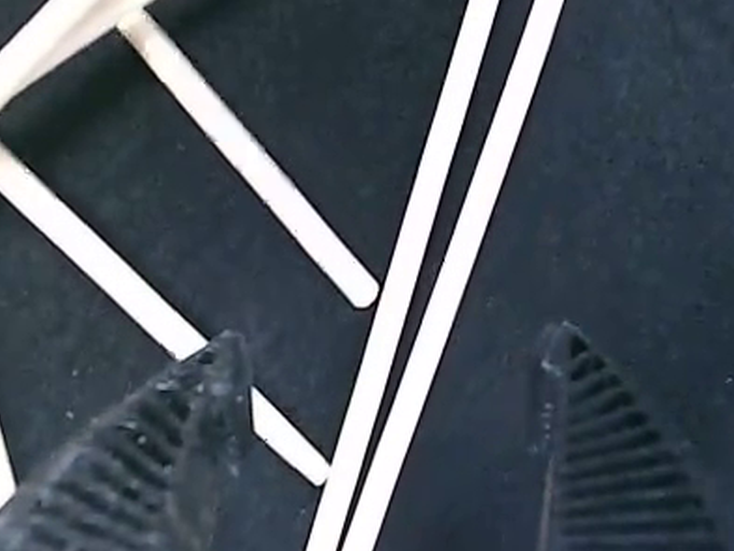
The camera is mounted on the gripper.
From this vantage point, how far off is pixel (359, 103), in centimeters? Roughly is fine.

It's roughly 17 centimeters from the lens.

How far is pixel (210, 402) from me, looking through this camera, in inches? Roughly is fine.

4 inches from the camera.

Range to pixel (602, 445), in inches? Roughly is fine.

I'd estimate 4 inches.

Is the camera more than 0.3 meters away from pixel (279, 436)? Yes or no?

no

